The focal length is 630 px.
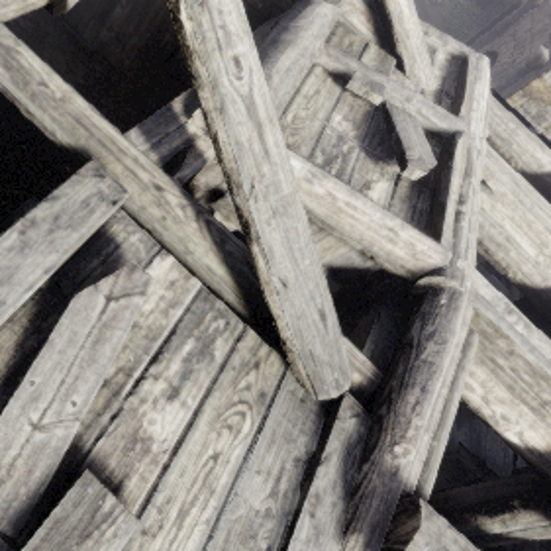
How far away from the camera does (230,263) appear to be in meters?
4.80

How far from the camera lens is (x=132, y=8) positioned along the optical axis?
8.63 metres

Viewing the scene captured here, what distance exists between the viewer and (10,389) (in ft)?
11.2

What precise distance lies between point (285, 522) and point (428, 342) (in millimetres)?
1797

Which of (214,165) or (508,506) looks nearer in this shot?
(214,165)

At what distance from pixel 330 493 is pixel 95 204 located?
2.38 metres

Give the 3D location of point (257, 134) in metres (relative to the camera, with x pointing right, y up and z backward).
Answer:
(-0.12, 0.86, -3.76)

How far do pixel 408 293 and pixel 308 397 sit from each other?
1525 mm

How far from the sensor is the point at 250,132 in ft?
12.2

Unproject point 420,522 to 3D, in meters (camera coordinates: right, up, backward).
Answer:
(0.78, -1.38, -4.29)

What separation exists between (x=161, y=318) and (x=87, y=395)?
889 mm

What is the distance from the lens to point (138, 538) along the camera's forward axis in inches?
140

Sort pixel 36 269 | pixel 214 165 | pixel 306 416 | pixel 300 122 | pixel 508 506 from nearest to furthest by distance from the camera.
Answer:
pixel 36 269
pixel 306 416
pixel 214 165
pixel 300 122
pixel 508 506

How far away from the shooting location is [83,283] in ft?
13.1

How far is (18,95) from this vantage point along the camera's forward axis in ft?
14.5

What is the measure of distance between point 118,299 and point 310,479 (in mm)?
1703

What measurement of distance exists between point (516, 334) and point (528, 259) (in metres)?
2.18

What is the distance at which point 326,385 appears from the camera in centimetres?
472

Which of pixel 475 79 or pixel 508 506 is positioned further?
pixel 475 79

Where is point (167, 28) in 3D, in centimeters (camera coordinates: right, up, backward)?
(-157, 363, -864)

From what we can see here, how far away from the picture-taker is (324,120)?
6.34m

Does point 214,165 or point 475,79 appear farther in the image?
point 475,79

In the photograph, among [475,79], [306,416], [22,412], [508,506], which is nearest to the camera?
[22,412]
